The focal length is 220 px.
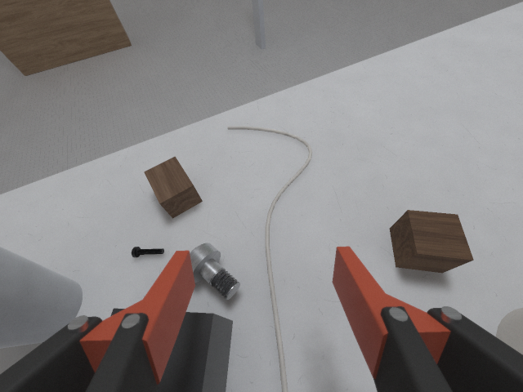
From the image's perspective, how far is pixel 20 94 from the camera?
5.144 ft

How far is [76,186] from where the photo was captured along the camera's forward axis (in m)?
0.256

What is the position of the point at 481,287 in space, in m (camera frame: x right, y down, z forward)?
(0.168, 0.070, 0.170)

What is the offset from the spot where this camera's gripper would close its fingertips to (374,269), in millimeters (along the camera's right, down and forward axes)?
(91, 28, 80)

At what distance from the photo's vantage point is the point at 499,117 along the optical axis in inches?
10.43

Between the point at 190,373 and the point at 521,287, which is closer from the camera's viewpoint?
the point at 190,373

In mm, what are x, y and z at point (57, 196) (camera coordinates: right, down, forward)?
(-229, 0, 250)

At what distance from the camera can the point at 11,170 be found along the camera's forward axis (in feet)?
3.805

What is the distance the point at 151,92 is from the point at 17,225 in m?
1.492

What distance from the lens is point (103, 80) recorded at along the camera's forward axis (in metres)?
1.585

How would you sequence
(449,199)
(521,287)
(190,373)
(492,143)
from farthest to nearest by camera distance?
(492,143), (449,199), (521,287), (190,373)

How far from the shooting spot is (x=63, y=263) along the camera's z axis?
8.11 inches

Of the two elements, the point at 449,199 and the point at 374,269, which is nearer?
the point at 374,269

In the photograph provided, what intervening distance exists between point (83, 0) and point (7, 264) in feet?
7.456

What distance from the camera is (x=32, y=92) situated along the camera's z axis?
157.4cm

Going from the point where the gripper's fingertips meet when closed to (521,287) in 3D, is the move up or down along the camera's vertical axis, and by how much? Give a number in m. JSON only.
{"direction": "down", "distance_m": 0.036}

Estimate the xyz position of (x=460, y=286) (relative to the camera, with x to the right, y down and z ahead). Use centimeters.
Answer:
(15.3, 7.0, 17.2)

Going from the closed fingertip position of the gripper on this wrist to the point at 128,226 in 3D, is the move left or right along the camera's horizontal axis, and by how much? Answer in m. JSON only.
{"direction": "left", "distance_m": 0.134}

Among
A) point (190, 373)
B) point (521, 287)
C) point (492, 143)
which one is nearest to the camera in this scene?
point (190, 373)

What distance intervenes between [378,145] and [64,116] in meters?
1.814

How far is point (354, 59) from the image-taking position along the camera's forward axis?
1.481 m

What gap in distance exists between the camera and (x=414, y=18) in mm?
1740

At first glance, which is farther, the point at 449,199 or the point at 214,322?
the point at 449,199

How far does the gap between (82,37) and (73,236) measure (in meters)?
2.246

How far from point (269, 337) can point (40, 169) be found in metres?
1.526

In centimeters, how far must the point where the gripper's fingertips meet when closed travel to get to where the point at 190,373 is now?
6.4

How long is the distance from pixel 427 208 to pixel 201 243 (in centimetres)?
21.4
